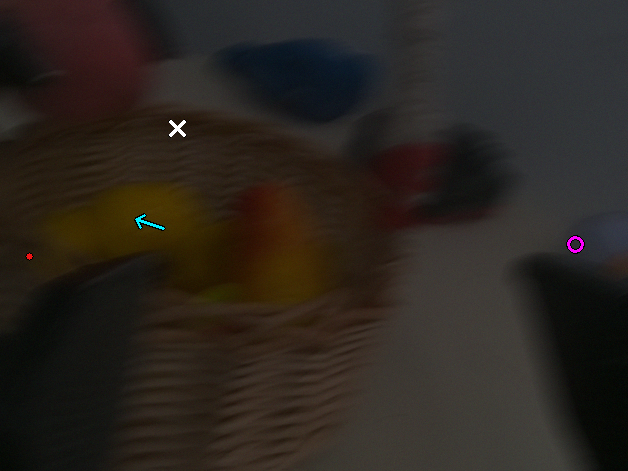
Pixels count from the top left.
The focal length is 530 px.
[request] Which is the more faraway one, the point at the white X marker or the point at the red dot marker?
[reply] the point at the white X marker
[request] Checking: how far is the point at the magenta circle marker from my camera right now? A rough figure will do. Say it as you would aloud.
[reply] five hundred seventy-five millimetres
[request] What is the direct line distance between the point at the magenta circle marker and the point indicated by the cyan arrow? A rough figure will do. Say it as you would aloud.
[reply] four hundred seventy-five millimetres
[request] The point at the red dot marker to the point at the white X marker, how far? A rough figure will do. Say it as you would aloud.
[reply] one hundred fifty-seven millimetres
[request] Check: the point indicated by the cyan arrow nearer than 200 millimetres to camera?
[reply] no
